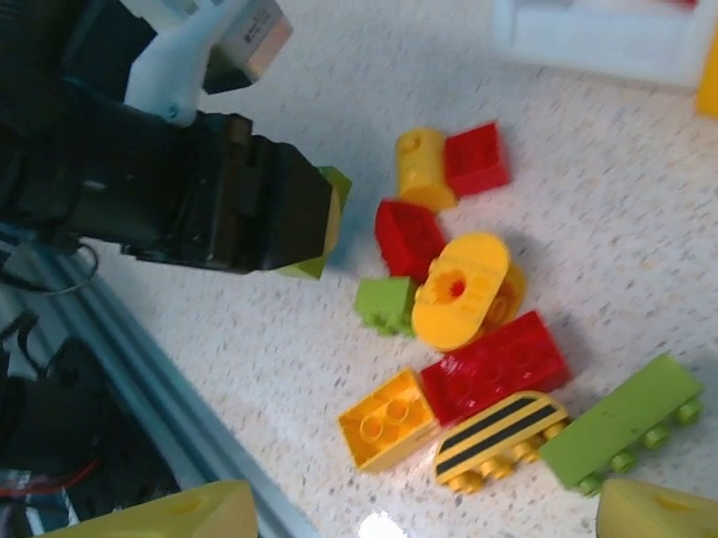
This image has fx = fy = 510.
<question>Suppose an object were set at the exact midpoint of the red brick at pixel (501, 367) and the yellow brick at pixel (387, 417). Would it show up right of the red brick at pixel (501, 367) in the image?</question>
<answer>no</answer>
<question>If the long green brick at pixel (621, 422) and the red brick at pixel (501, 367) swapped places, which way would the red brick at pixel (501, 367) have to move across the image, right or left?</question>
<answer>right</answer>
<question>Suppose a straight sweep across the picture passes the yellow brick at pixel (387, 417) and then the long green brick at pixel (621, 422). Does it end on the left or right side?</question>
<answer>right</answer>
